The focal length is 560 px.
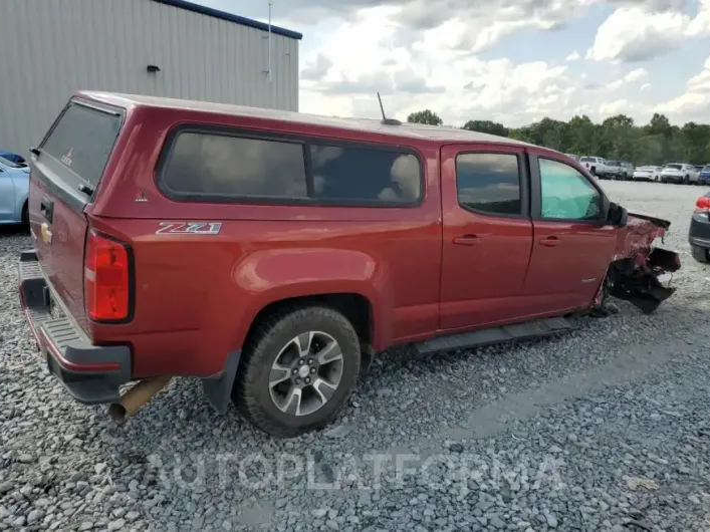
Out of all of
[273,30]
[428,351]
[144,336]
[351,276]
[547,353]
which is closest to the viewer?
[144,336]

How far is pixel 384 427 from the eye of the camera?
3526 mm

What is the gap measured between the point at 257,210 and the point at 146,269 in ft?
2.13

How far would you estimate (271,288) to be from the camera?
300 centimetres

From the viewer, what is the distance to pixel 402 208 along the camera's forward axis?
3.58 metres

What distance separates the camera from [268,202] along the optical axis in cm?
301

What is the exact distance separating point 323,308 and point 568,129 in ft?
264

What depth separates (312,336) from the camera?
10.8 feet

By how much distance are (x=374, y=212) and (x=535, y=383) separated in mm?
1936

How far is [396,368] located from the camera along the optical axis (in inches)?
172

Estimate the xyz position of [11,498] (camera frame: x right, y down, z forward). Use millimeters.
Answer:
(-1643, 1112, 2663)

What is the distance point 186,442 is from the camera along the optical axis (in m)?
3.24

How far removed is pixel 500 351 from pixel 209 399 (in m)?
2.64

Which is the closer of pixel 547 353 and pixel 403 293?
pixel 403 293

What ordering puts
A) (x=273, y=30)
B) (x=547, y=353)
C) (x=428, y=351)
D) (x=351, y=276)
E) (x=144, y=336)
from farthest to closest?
(x=273, y=30)
(x=547, y=353)
(x=428, y=351)
(x=351, y=276)
(x=144, y=336)

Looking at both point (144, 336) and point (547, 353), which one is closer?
point (144, 336)

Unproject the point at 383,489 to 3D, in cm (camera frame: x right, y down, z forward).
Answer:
(15, 117, 292)

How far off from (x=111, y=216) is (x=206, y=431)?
4.85 feet

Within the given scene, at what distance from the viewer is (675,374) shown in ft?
14.9

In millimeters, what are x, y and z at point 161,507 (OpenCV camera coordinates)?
(-938, 1169, 2699)

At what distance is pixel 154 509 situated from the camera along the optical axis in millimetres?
2679

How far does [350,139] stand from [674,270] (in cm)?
451
